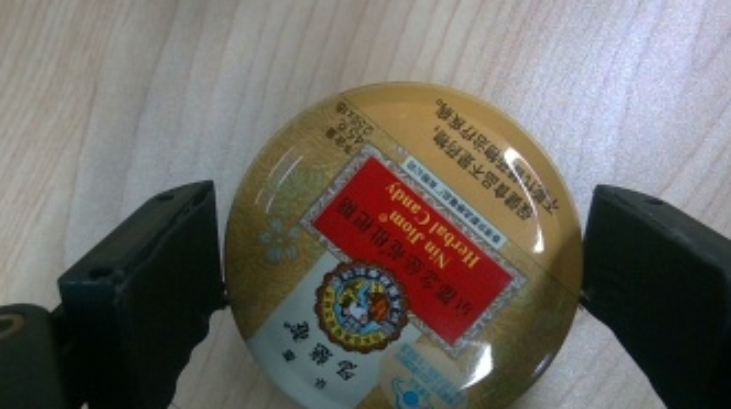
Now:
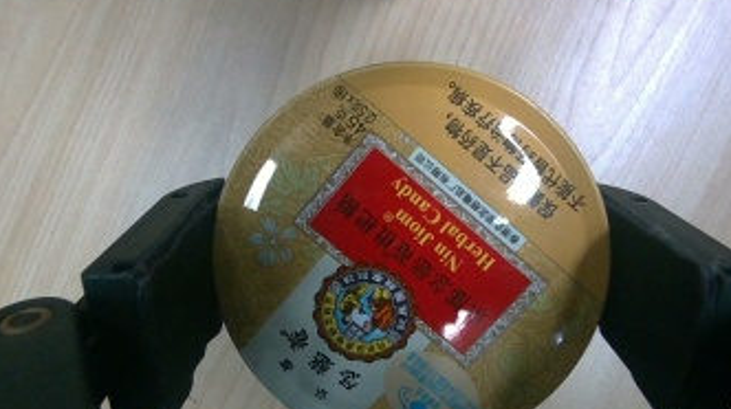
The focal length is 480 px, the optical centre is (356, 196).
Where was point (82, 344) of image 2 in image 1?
on the gripper
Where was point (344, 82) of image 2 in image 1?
moved
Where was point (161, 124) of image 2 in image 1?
out of view
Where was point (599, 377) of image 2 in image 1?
out of view
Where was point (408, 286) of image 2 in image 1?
moved
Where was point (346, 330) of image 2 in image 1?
moved
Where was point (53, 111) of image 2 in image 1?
out of view
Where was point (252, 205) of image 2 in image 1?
moved
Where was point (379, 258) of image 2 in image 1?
moved
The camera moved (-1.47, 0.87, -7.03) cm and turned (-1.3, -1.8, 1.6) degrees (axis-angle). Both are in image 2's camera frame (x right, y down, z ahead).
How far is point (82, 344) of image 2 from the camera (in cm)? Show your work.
In image 1: it moves with the camera, so can't triangulate
Estimated depth ≈ 6.3 cm
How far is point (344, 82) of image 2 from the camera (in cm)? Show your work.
In image 1: it moved, so can't triangulate
Estimated depth ≈ 8.0 cm
